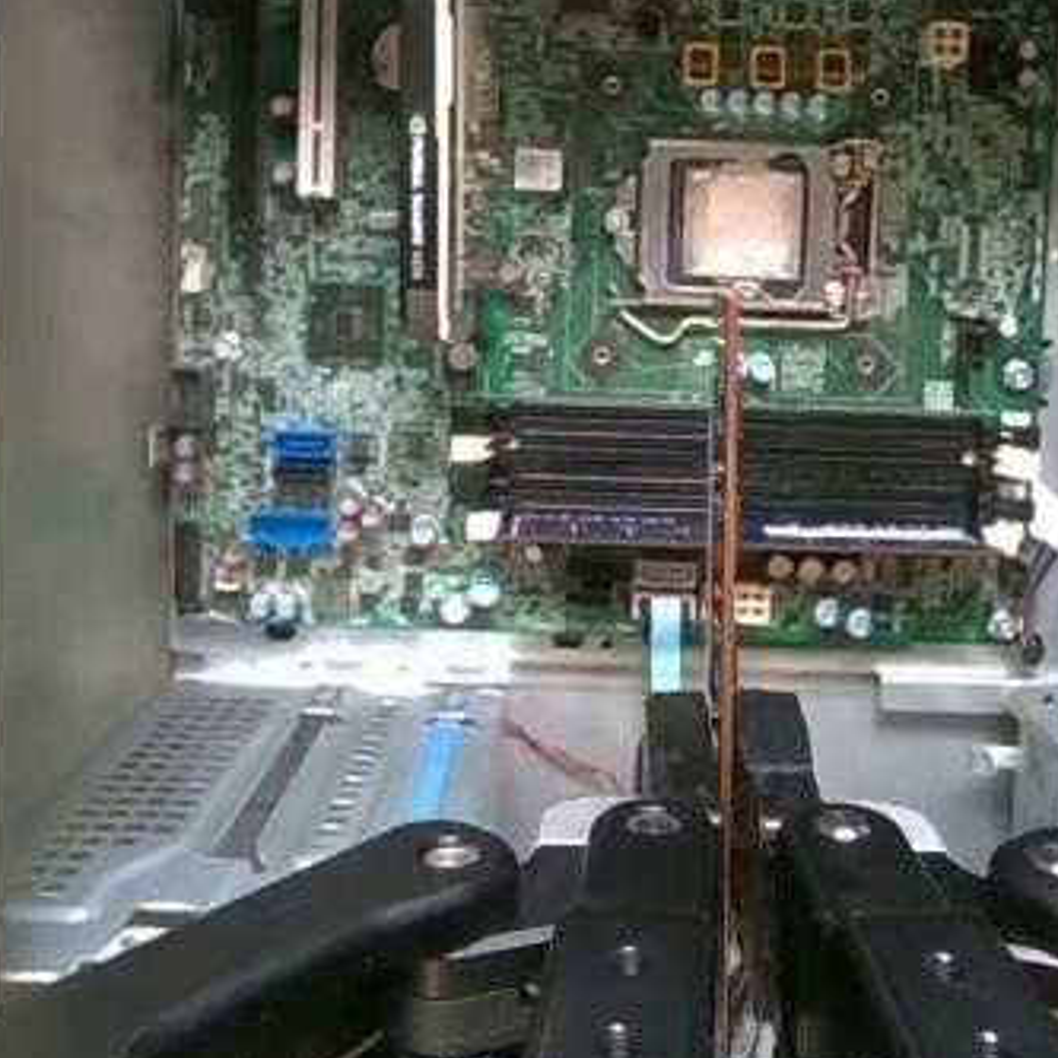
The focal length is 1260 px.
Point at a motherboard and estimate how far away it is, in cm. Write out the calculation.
Position in the image: (548, 71)
Edges: (179, 167), (1046, 206)
Size in the image = sqrt((1046 - 179)**2 + (206 - 167)**2) = 868 px
Real size ~ 24.3 cm
Depth = focal length * real size / size in the image = 1260 * 24.3 / 868 = 35.3 cm
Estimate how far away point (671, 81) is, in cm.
35.1
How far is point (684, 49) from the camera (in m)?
0.343
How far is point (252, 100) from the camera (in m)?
0.340
